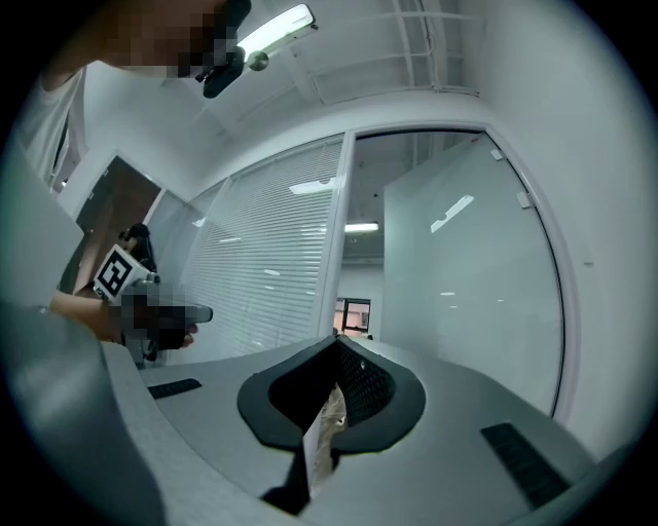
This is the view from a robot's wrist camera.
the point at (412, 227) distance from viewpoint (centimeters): 53
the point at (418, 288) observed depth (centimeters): 46
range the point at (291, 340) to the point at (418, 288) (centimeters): 46
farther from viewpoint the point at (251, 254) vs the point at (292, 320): point at (251, 254)
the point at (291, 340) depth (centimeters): 50
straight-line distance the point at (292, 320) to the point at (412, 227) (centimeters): 56
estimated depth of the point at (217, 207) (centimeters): 106
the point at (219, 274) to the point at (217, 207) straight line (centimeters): 68
